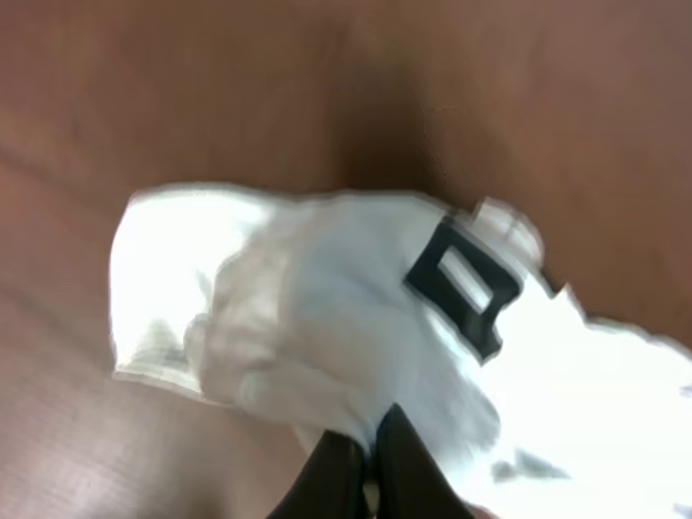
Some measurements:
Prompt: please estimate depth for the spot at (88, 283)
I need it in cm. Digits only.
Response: 26.1

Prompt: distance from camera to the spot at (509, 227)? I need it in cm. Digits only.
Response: 32.7

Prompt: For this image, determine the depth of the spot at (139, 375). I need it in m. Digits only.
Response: 0.261

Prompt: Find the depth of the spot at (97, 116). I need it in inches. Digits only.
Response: 10.8

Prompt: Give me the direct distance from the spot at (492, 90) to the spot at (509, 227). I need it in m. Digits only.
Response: 0.103

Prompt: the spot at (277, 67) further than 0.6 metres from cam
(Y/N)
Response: N

